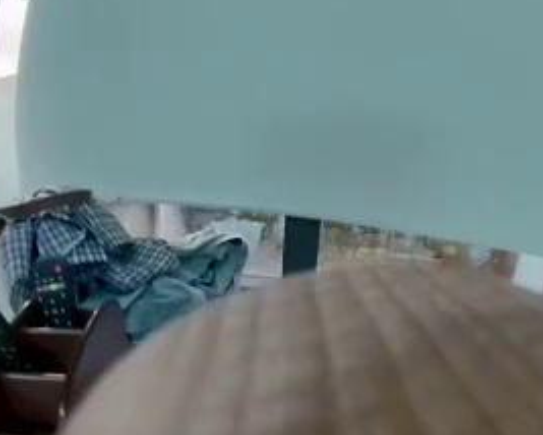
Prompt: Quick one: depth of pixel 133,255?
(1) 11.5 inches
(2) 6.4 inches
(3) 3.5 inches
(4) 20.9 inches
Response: 4

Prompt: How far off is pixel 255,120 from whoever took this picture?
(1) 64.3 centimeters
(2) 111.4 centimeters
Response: 1

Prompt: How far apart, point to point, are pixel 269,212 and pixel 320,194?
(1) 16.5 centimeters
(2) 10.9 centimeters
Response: 2

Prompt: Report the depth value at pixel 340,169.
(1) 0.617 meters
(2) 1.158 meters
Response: 1

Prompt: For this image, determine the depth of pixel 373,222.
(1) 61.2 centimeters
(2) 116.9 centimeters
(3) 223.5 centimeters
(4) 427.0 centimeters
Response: 1

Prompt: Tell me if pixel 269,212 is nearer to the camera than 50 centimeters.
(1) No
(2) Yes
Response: 1

